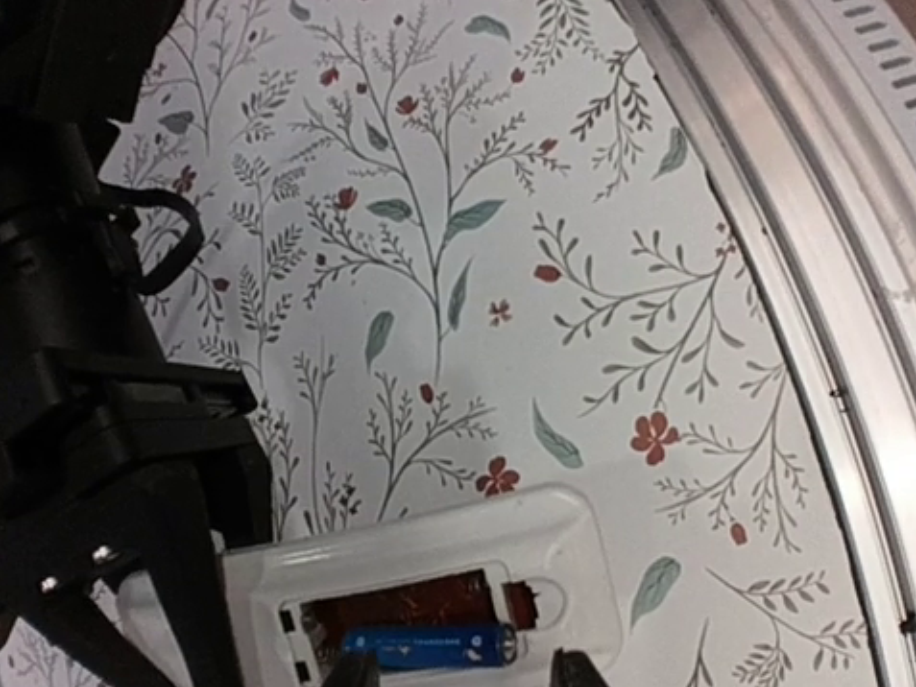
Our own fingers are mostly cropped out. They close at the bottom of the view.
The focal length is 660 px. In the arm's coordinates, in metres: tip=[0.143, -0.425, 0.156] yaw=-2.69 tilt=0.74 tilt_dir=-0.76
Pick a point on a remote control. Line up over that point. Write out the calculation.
Remote control: pixel (411, 557)
Spot straight below the gripper: (530, 632)
Gap right in the image ≈ -0.027 m
Gap up in the image ≈ 0.018 m
Image right, in the arm's axes = (cos(yaw), sin(yaw)) = (cos(-2.69), sin(-2.69)) = (-0.900, -0.436)
Image up, in the arm's axes = (-sin(yaw), cos(yaw)) = (0.436, -0.900)
Move = gap right × image right + gap up × image up = -0.027 × (-0.900, -0.436) + 0.018 × (0.436, -0.900) = (0.032, -0.004) m
Goal = tip + move = (0.143, -0.425) + (0.032, -0.004) = (0.175, -0.429) m
Length of the move = √(0.032² + (-0.004)²) = 0.032 m
Lined up before moving (within 0.02 m)? 0.032 ≥ 0.02, so no
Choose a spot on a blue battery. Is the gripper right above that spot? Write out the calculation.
Blue battery: pixel (427, 649)
Spot straight below the gripper: (530, 632)
Gap right in the image ≈ -0.023 m
Gap up in the image ≈ -0.003 m
Image right, in the arm's axes = (cos(yaw), sin(yaw)) = (cos(-2.69), sin(-2.69)) = (-0.900, -0.436)
Image up, in the arm's axes = (-sin(yaw), cos(yaw)) = (0.436, -0.900)
Move = gap right × image right + gap up × image up = -0.023 × (-0.900, -0.436) + (-0.003) × (0.436, -0.900) = (0.019, 0.013) m
Goal = tip + move = (0.143, -0.425) + (0.019, 0.013) = (0.162, -0.412) m
Length of the move = √(0.019² + 0.013²) = 0.023 m
Lined up (within 0.02 m)? 0.023 ≥ 0.02, so no
